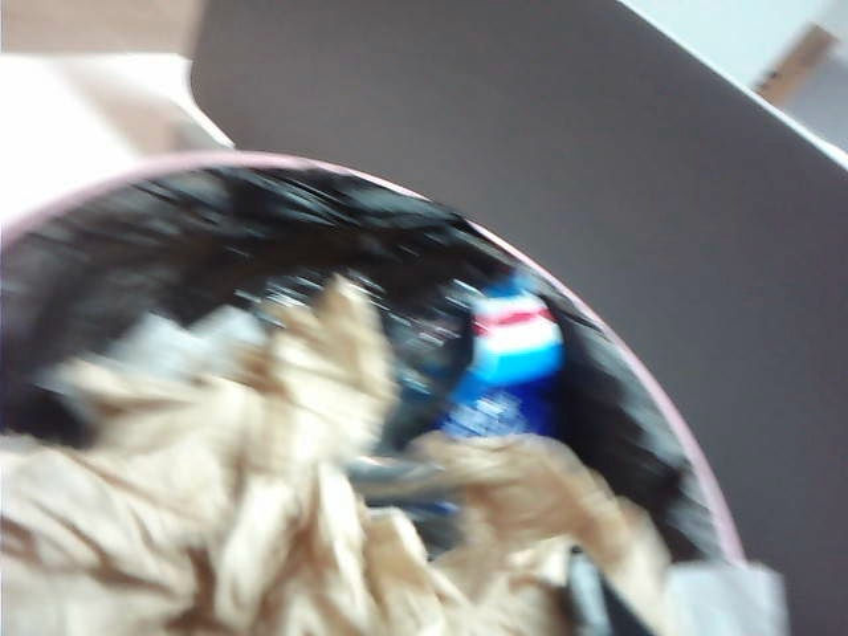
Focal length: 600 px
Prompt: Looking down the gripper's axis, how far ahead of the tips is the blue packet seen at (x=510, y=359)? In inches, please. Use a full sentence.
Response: The remaining forward travel before the fingers are even with the blue packet seen at (x=510, y=359) is 4.6 inches.

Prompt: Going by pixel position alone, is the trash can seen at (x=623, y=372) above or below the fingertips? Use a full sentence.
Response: In the camera image, the trash can seen at (x=623, y=372) is above the fingertips.

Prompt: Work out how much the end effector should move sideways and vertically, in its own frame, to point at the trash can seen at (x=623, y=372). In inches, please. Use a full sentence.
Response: The gripper should go 3.3 inches to the right and 2.5 inches down.

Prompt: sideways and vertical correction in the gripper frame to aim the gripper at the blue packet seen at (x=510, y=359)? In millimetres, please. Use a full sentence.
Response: Move the gripper 35 millimetres to the right and 46 millimetres down.

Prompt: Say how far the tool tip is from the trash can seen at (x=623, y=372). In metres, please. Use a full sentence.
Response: Right now, the trash can seen at (x=623, y=372) is 0.171 metres from the gripper tips.

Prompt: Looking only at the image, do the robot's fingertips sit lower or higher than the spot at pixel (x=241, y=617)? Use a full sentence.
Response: The robot's fingertips are higher in the image.

